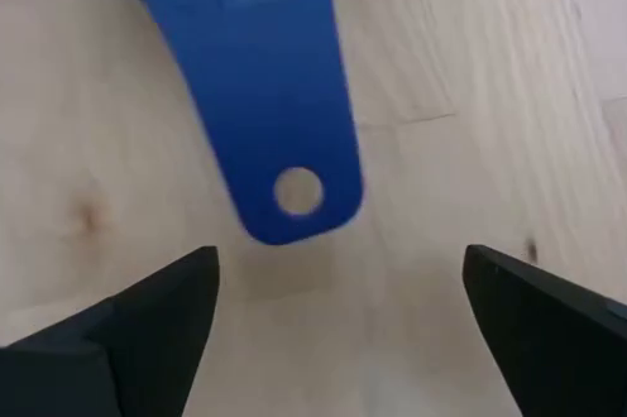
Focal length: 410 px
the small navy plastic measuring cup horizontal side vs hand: left
